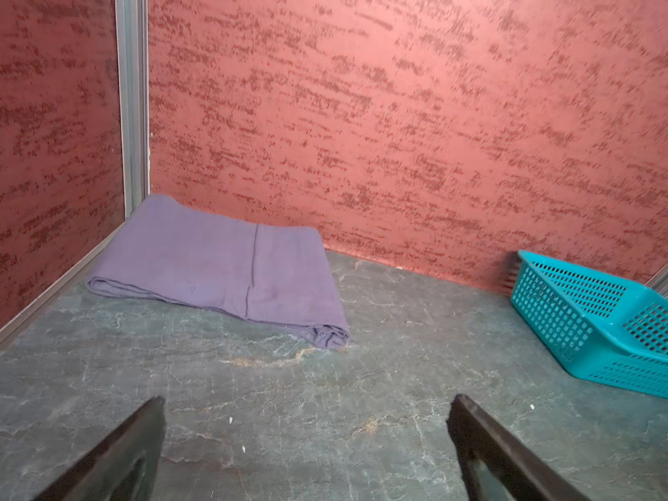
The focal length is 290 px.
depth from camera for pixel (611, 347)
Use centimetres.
About 47.8 cm from the camera.
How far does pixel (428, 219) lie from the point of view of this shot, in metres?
Estimated at 0.634 m.
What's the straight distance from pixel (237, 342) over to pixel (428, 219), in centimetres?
About 45.9 cm.
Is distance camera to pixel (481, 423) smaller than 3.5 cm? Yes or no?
no
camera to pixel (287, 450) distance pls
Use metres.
0.280 m or so.
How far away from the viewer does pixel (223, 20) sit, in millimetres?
Its depth is about 434 mm.
